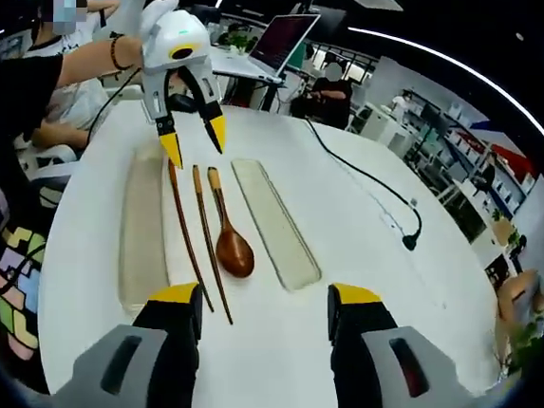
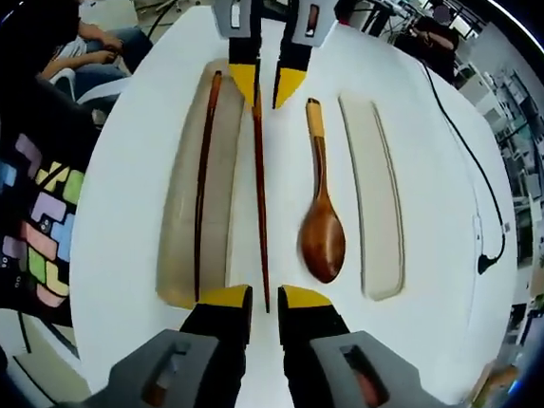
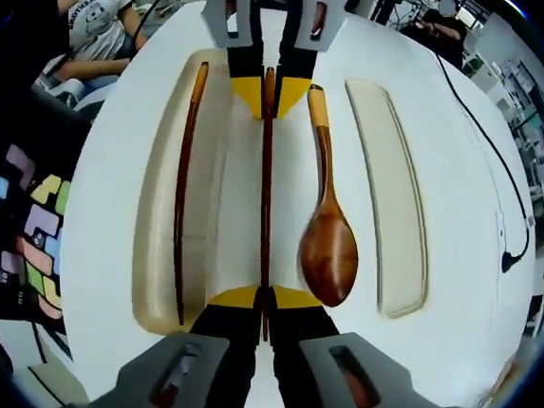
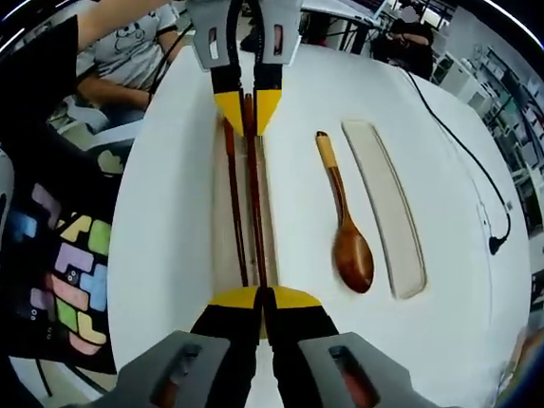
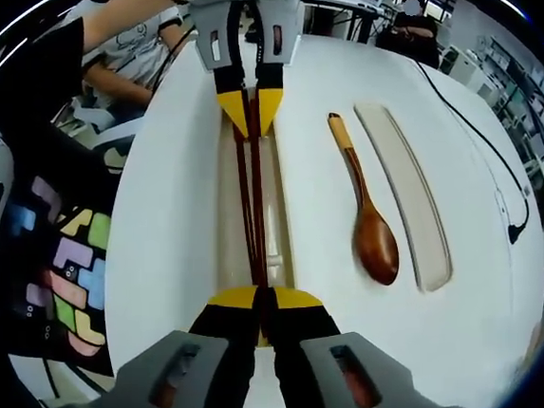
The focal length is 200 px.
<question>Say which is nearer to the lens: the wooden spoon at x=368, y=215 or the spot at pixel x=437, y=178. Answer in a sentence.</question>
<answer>The nearer one is the wooden spoon at x=368, y=215.</answer>
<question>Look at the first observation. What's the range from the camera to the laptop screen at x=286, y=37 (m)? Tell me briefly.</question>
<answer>Close to 0.468 meters.</answer>
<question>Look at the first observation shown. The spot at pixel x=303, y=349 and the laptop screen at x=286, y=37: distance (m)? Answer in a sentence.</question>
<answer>My estimate is 0.739 meters.</answer>
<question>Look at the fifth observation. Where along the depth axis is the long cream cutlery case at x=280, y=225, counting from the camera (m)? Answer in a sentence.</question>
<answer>I'd estimate 0.160 meters.</answer>
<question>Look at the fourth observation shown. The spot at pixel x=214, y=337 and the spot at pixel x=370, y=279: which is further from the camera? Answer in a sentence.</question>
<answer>That would be the spot at pixel x=370, y=279.</answer>
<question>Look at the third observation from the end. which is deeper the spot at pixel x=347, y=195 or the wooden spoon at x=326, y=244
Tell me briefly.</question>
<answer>The spot at pixel x=347, y=195.</answer>
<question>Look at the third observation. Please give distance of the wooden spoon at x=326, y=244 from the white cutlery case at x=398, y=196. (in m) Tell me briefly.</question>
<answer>Estimated: 0.086 meters.</answer>
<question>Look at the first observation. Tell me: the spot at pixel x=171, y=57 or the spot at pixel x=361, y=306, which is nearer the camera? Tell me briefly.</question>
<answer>Going with the spot at pixel x=361, y=306.</answer>
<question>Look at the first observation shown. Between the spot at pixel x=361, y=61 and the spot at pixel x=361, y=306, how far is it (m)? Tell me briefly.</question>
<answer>About 6.078 meters.</answer>
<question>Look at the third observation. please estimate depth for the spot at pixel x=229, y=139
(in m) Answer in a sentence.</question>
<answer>The camera is 0.150 meters from the spot at pixel x=229, y=139.</answer>
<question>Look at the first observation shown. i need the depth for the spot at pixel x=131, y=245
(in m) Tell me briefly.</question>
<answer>Maybe 0.178 meters.</answer>
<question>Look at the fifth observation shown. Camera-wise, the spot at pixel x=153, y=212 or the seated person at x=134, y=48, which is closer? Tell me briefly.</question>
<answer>Looks like the spot at pixel x=153, y=212.</answer>
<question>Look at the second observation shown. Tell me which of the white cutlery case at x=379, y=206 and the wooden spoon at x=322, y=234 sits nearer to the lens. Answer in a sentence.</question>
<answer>The wooden spoon is the nearer one.</answer>
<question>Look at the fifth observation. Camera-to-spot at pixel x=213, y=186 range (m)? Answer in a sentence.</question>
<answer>I'd estimate 0.172 meters.</answer>
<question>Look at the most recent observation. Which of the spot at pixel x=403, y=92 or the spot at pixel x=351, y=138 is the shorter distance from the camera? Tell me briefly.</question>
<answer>Going with the spot at pixel x=351, y=138.</answer>
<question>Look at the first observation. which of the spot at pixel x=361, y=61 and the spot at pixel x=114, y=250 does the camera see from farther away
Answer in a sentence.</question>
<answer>It's the spot at pixel x=361, y=61.</answer>
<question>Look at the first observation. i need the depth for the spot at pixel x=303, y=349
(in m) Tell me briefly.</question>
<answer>0.163 meters from the camera.</answer>
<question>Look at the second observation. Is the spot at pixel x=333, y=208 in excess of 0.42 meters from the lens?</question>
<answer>nope</answer>
